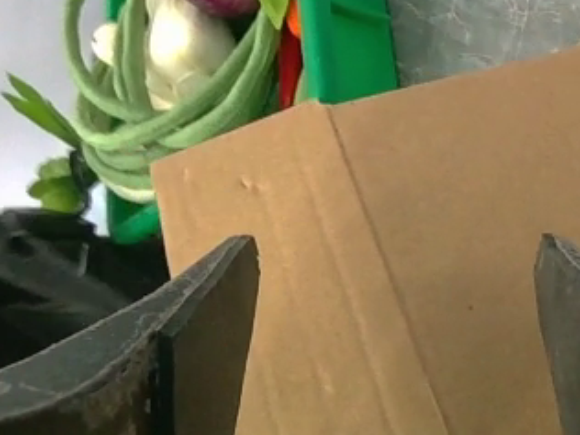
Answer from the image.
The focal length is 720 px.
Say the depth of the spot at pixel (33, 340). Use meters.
approximately 0.259 m

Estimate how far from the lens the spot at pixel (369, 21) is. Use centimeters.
approximately 34.3 cm

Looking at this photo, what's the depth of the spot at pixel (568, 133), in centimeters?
approximately 18.6 cm

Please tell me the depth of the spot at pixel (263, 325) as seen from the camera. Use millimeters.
approximately 172 mm

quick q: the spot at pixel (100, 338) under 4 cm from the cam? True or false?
false

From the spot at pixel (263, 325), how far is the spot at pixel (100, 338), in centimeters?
approximately 7.6 cm

